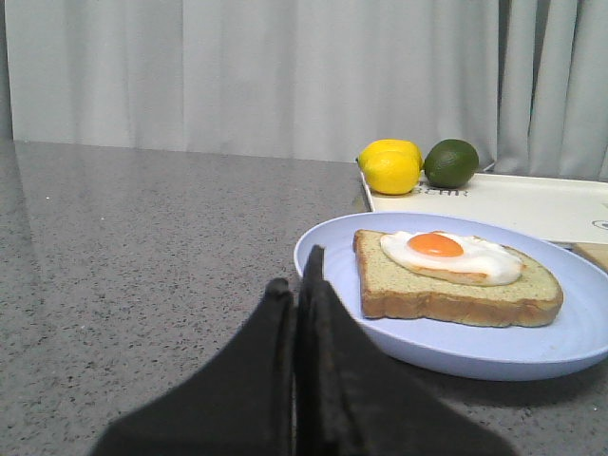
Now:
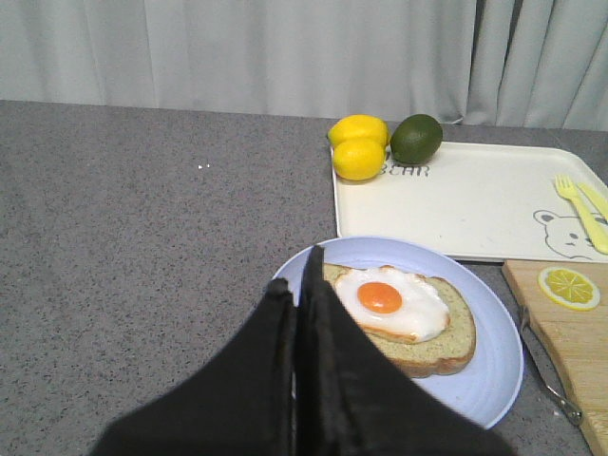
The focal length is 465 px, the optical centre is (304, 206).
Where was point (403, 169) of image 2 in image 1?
[439, 191]
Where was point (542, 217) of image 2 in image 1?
[603, 224]
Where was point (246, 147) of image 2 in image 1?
[273, 175]
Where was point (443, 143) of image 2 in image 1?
[479, 174]
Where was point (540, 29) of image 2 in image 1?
[562, 73]
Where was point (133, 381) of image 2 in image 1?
[134, 320]
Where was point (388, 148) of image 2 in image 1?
[421, 173]
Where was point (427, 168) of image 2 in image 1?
[465, 192]
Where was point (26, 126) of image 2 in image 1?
[52, 158]
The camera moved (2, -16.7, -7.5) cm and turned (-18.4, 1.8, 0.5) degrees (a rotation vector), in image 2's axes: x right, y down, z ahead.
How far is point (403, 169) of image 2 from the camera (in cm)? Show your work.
In image 1: (439, 191)
Lens distortion: small
Corrected for the turn = (439, 191) rotated by (18.4, -1.8, -0.5) degrees = (431, 34)
Parallax in y = 34 - 169 = -135 px
Pixels from centre = 34 - 206 = -172 px
Depth = (focal length · move down - pixels from centre · move ahead) / parallax = (465 · (-16.7) - (-172) · (-7.5)) / (-135) = (-7765.5 - 1290) / (-135) = -9055.5 / (-135) = 67.1 cm
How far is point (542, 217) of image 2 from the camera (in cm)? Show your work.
In image 1: (603, 224)
Lens distortion: small
Corrected for the turn = (603, 224) rotated by (18.4, -1.8, -0.5) degrees = (594, 70)
Parallax in y = 70 - 217 = -147 px
Pixels from centre = 70 - 206 = -136 px
Depth = (focal length · move down - pixels from centre · move ahead) / parallax = (465 · (-16.7) - (-136) · (-7.5)) / (-147) = (-7765.5 - 1020) / (-147) = -8785.5 / (-147) = 59.8 cm
